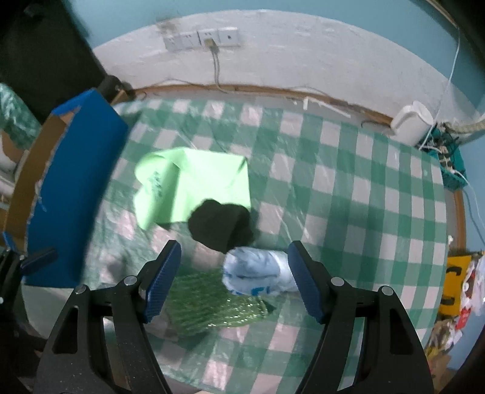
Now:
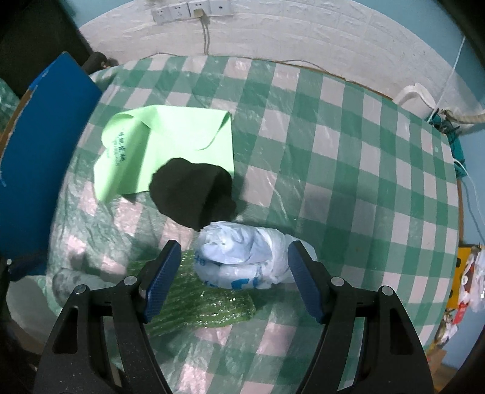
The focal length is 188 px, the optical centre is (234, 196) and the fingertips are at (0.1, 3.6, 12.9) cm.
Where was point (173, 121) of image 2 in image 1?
[200, 164]
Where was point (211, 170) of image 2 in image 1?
[235, 209]
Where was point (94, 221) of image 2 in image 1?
[132, 244]
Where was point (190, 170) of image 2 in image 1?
[220, 209]
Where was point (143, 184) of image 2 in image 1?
[176, 215]
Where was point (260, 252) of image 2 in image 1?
[271, 268]
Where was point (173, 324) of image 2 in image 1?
[203, 326]
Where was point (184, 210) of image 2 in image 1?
[215, 238]
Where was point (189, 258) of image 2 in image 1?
[217, 274]
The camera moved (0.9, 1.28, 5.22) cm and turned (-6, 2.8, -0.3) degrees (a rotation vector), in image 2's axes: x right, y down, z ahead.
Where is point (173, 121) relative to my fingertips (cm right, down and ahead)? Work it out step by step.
Same point in image 1: (200, 164)
Lens distortion: too large to triangulate
Depth ≈ 19.0 cm
Right of the camera ≈ -6.9 cm
Down from the camera ≈ -8.3 cm
From the fingertips = (right, down, depth) - fingertips = (-6.9, -8.3, 19.0) - (0.1, 3.6, 12.9) = (-7.0, -11.9, 6.1) cm
Between the fingers? no
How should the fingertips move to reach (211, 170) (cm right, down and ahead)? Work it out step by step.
Same point in image 1: (235, 209)
Lens distortion: small
Without the rotation = (235, 209) rotated by (6, -2.8, 0.3) degrees = (226, 189)
Parallax in y = 189 - 170 = 19 px
Pixels from centre = 189 - 196 = -7 px
Depth = (focal length · move down - pixels from centre · move ahead) / parallax = (188 · 1.28 - (-7) · 5.22) / 19 = (240.64 - (-36.54)) / 19 = 277.18 / 19 = 14.6 cm
Right of the camera = (x - centre x) · depth / focal length = (211 - 234) · 14.6 / 188 = -1.8 cm
Down from the camera = (y - centre y) · depth / focal length = (170 - 196) · 14.6 / 188 = -2.0 cm
From the fingertips = (right, down, depth) - fingertips = (-1.8, -2.0, 14.6) - (0.1, 3.6, 12.9) = (-1.9, -5.6, 1.7) cm
Between the fingers? no
